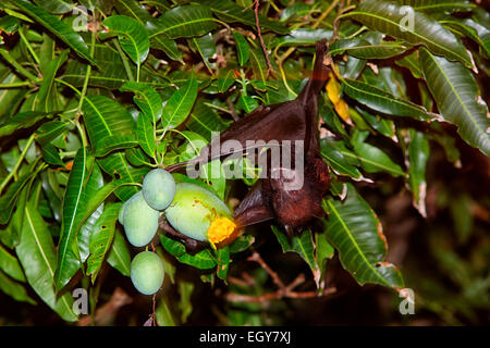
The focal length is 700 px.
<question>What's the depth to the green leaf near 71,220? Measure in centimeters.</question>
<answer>101.8 cm</answer>
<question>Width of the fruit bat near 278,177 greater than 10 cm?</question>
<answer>yes</answer>
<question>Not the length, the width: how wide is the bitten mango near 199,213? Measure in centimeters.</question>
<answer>6.8 cm</answer>
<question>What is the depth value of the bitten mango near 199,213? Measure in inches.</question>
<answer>37.1 in</answer>
